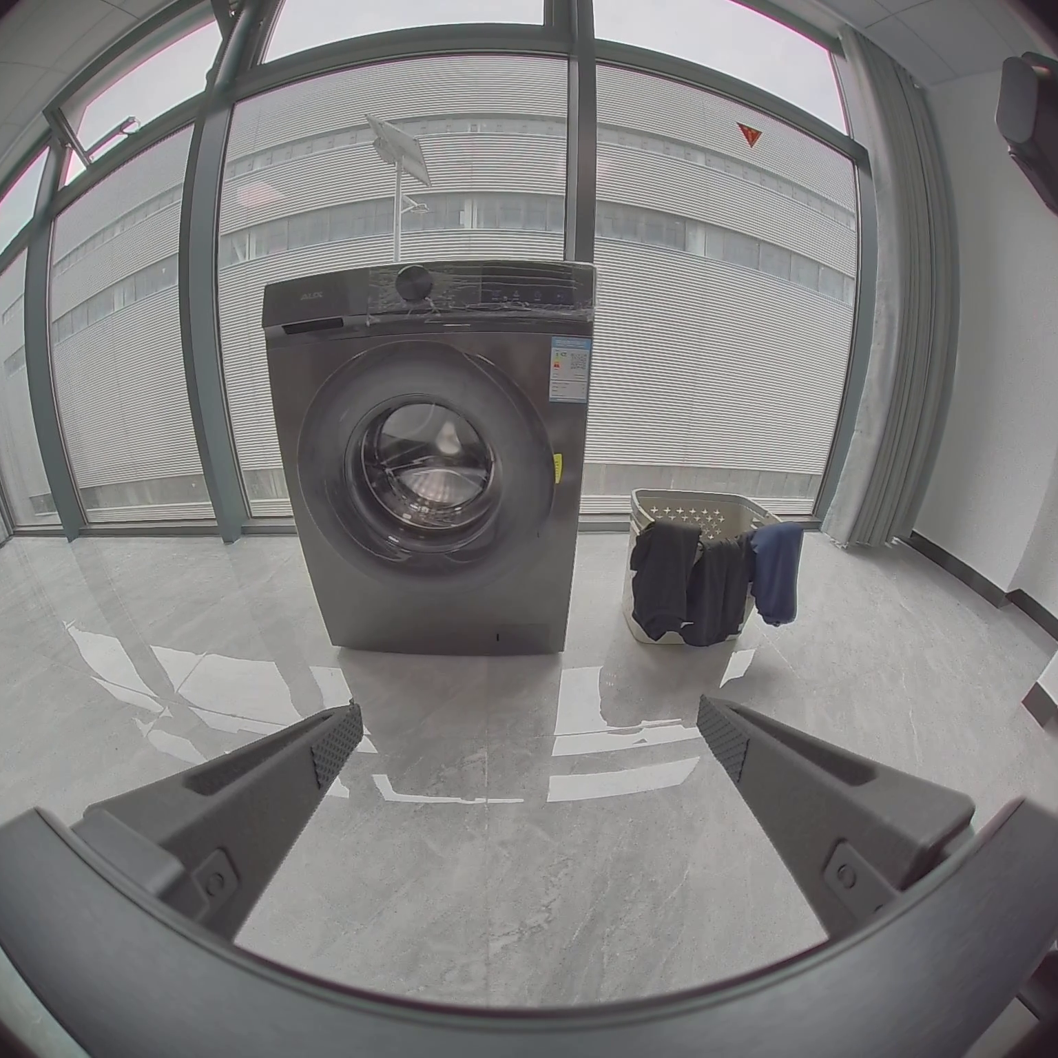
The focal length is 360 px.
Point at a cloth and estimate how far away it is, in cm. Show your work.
Location: (662, 556)
Endpoints: (634, 576), (688, 585)
Apparent size = sqrt((688 - 634)^2 + (585 - 576)^2) = 55 px
Real size: about 11.8 cm
Depth = focal length * real size / apparent size = 360 * 11.8 / 55 = 77.2 cm
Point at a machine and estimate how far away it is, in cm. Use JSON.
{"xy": [428, 391], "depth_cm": 56.2}
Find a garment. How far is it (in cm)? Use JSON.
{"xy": [718, 582], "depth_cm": 73.4}
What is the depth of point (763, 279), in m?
1.14
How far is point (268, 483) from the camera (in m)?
1.38
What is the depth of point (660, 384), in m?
1.33
